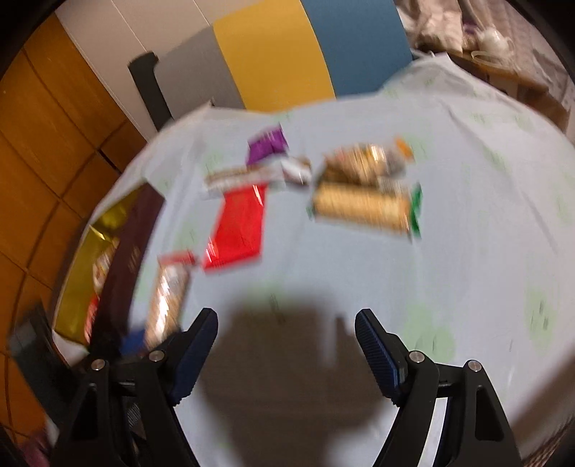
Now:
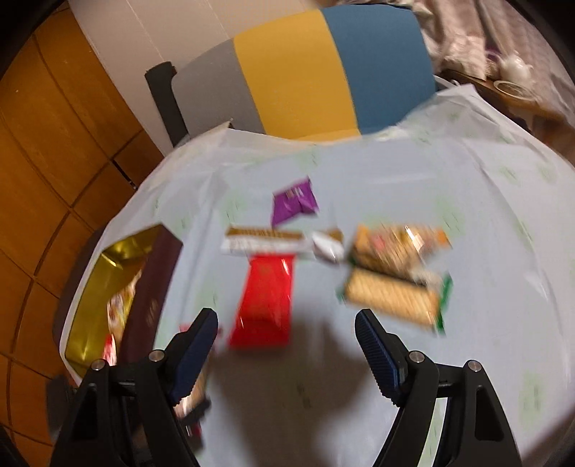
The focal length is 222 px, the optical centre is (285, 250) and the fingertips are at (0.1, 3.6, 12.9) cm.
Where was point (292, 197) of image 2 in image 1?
[264, 142]
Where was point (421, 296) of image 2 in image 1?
[390, 202]
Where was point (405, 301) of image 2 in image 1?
[374, 206]
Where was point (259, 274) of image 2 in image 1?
[233, 204]
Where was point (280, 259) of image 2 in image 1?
[252, 188]
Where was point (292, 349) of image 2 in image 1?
[263, 265]
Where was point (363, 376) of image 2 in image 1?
[338, 284]
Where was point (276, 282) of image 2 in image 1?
[248, 209]
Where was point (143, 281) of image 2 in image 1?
[126, 228]
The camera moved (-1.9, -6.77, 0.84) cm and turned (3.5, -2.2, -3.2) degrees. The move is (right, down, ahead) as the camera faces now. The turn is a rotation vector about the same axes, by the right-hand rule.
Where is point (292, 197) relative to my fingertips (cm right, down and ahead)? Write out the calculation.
Same point in image 1: (264, 142)
Lens distortion: too large to triangulate
Depth ≈ 27.5 cm
Right of the camera = (x − centre x) × depth ÷ focal length = (292 − 285) × 27.5 ÷ 222 = 0.9 cm
Down from the camera = (y − centre y) × depth ÷ focal length = (197 − 250) × 27.5 ÷ 222 = -6.6 cm
From the fingertips = (right, down, depth) − fingertips = (0.9, -6.6, 27.5) − (0.1, 3.6, 12.9) = (0.8, -10.2, 14.6) cm
Would closing now pinch that exact spot? no
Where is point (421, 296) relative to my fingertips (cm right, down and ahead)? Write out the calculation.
Same point in image 1: (390, 202)
Lens distortion: too large to triangulate
Depth ≈ 16.7 cm
Right of the camera ≈ 12.1 cm
Down from the camera ≈ 4.1 cm
From the fingertips = (right, down, depth) − fingertips = (12.1, 4.1, 16.7) − (0.1, 3.6, 12.9) = (12.0, 0.5, 3.8) cm
Would closing now pinch that exact spot? no
